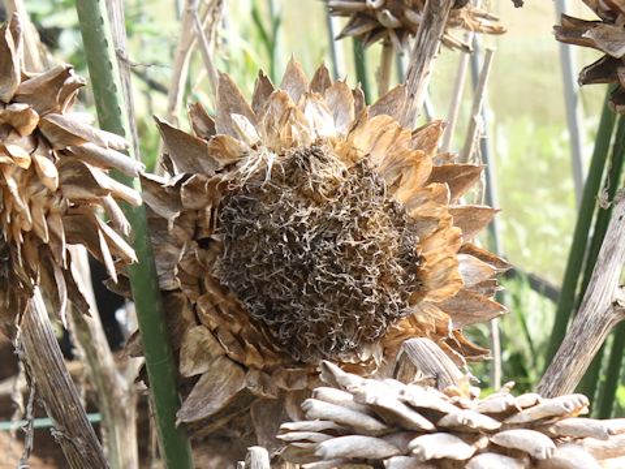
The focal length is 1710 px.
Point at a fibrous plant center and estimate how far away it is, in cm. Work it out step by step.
Pixel: (319, 253)
Edge pixels: (257, 170), (379, 336)
Size in pixels = √((379 - 257)² + (336 - 170)²) = 206 px
True size ≈ 8.6 cm
Distance from the camera = focal length × true size / size in pixels = 1710 × 8.6 / 206 = 71.4 cm
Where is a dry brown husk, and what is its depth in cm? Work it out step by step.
Pixel: (271, 228)
Edge pixels: (180, 361), (440, 129)
Size in pixels = √((440 - 180)² + (361 - 129)²) = 348 px
True size ≈ 14.6 cm
Distance from the camera = focal length × true size / size in pixels = 1710 × 14.6 / 348 = 71.7 cm
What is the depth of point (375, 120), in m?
0.72
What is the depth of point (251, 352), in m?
0.71
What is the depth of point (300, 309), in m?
0.71
